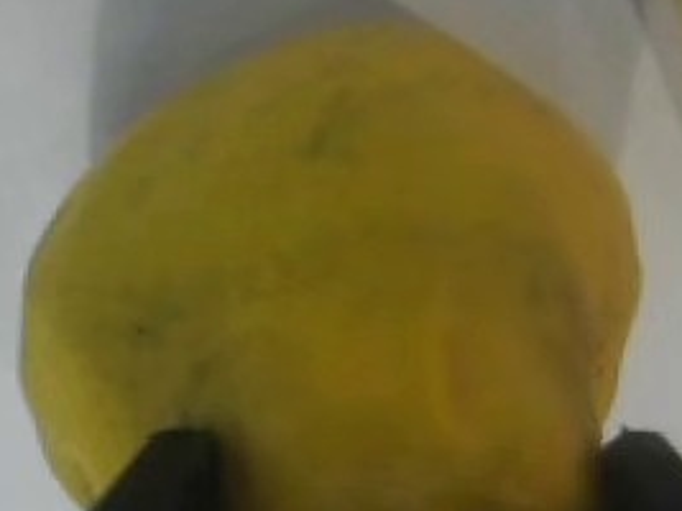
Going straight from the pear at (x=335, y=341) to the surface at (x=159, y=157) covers four centimetres.
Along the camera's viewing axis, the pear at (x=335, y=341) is eleven centimetres out.
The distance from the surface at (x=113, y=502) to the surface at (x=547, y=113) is seven centimetres.
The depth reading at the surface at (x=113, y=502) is ten centimetres.
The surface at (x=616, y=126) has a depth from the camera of seventeen centimetres.
